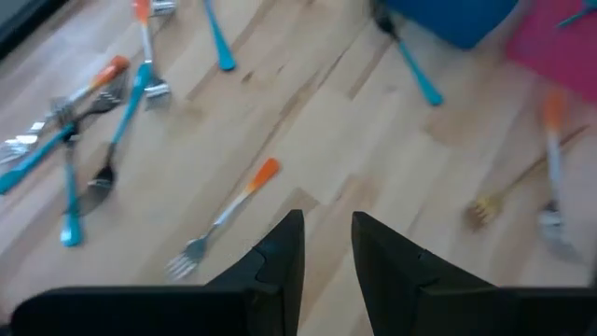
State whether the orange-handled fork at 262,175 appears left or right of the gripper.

left

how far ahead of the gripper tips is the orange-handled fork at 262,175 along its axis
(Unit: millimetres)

227

